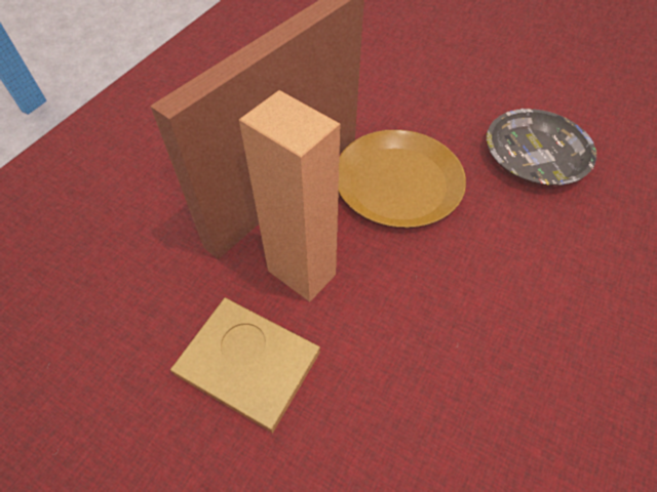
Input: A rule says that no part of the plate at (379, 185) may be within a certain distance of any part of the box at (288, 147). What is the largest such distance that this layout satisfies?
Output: Roughly 6 cm.
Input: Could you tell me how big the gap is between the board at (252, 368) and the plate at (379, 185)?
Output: Roughly 14 cm.
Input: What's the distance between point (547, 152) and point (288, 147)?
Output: Roughly 36 cm.
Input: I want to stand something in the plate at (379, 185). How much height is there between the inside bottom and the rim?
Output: Roughly 1 cm.
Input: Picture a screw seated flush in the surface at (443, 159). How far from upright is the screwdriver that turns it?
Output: Roughly 34 degrees.
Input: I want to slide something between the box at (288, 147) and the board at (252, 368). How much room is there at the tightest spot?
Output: Roughly 4 cm.
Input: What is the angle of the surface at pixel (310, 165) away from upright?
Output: Roughly 0 degrees.
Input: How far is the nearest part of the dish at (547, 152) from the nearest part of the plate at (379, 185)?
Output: Roughly 3 cm.
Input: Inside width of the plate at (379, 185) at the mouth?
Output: Roughly 13 cm.
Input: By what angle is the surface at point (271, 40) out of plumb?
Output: Roughly 90 degrees.
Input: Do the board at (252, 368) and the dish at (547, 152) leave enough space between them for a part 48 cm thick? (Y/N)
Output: N.
